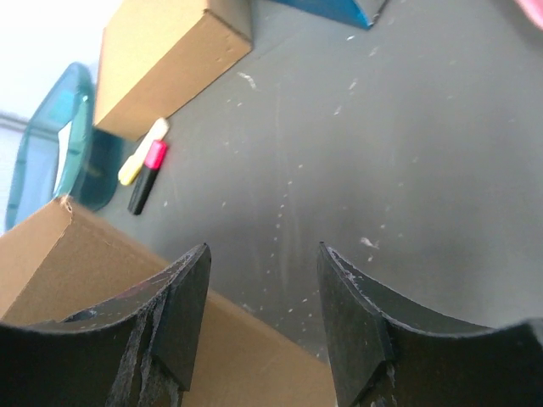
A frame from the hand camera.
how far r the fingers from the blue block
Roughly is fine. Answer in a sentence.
Distance from the claw tips to the blue block is estimated at 8 in.
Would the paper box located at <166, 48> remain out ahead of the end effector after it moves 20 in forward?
Nope.
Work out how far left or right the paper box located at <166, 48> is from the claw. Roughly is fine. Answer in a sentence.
Centering the tool tip on the paper box located at <166, 48> calls for a sideways translation of 4 in left.
